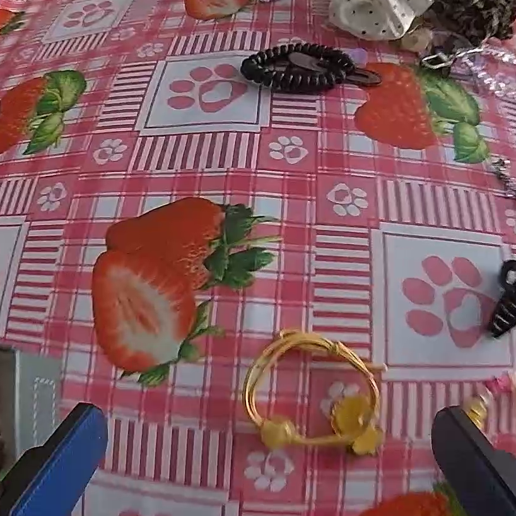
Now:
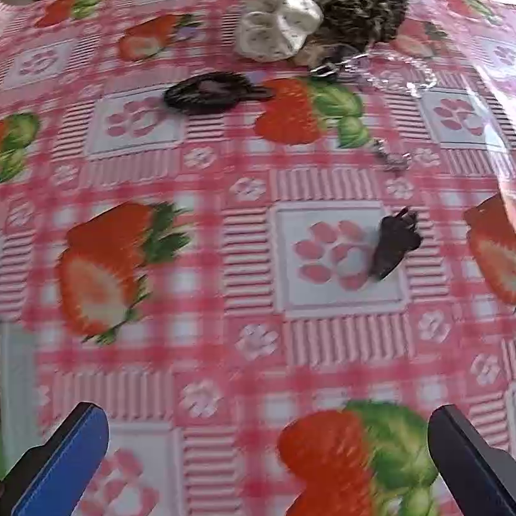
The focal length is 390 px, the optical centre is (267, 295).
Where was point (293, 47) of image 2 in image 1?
[402, 28]
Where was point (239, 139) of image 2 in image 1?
[337, 131]
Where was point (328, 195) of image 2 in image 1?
[443, 222]
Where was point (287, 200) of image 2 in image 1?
[396, 221]
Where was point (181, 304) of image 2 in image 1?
[254, 346]
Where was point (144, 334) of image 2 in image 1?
[202, 379]
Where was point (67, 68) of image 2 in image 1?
[122, 22]
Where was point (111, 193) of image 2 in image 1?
[170, 182]
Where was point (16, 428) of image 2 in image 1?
hidden
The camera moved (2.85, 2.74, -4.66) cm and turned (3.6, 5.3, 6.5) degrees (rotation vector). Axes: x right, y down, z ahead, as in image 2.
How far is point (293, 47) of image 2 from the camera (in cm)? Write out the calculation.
Match in image 1: (402, 28)
Lens distortion: too large to triangulate
Estimated depth: about 26.4 cm
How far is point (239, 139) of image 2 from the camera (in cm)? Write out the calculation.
Match in image 1: (337, 131)
Lens distortion: too large to triangulate
Estimated depth: about 24.5 cm
